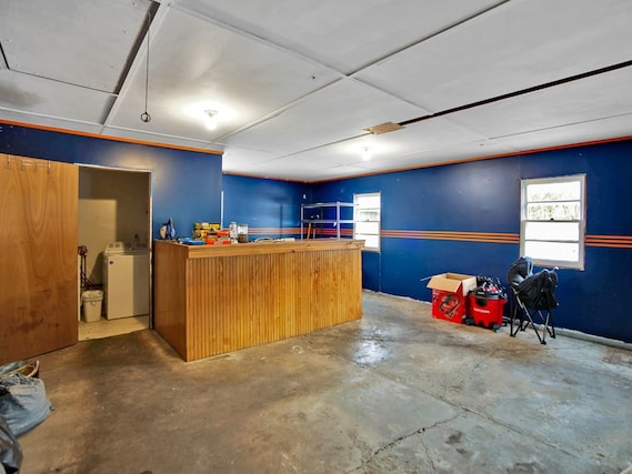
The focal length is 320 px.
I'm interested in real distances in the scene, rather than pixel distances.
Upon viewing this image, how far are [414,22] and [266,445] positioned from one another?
2633 millimetres

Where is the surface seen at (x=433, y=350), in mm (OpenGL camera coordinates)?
(1344, -1298, -3765)

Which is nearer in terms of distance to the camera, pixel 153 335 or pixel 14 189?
pixel 14 189

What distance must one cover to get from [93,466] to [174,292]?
186 cm

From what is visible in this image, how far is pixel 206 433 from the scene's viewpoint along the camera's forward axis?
2.16m

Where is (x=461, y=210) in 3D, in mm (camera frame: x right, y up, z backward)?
(2443, 449, -5549)

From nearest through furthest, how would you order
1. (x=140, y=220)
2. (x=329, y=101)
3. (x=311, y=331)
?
1. (x=329, y=101)
2. (x=311, y=331)
3. (x=140, y=220)

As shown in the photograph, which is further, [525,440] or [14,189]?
[14,189]

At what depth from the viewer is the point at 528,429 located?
7.60ft

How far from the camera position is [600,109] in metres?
3.06

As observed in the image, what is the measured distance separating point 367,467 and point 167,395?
5.48 feet

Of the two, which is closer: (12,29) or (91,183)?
(12,29)

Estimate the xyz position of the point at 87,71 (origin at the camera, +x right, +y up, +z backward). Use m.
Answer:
(-1.65, 1.19, -2.28)

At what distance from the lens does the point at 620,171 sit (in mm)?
4059

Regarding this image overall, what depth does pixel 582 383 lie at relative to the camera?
3.03 meters

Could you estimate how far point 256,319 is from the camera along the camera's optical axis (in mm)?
3740

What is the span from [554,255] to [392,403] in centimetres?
358

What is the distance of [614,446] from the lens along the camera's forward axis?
2169mm

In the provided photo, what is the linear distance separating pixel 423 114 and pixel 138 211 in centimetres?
459

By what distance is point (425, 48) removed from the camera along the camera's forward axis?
78.5 inches

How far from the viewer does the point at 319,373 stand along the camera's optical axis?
3069mm

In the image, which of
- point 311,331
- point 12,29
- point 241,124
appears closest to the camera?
point 12,29

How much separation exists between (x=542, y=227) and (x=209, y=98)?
4.73 meters
